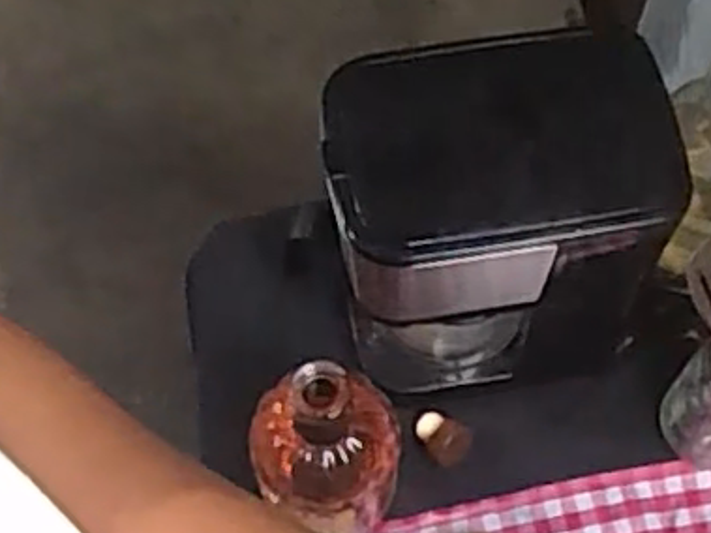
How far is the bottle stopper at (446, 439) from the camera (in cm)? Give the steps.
Opposite edges: (414, 422), (467, 454)
Physical span ≈ 4.4 cm
Apparent span = sqrt((467 - 414)^2 + (454 - 422)^2) = 62 px
Focal length ≈ 1090 px
Depth = focal length * physical span / apparent span = 1090 * 4.4 / 62 = 77.4 cm
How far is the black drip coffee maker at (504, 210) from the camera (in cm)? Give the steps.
Opposite edges: (328, 201), (689, 201)
Physical span ≈ 24.3 cm
Apparent span = 689 - 328 = 361 px
Depth = focal length * physical span / apparent span = 1090 * 24.3 / 361 = 73.4 cm
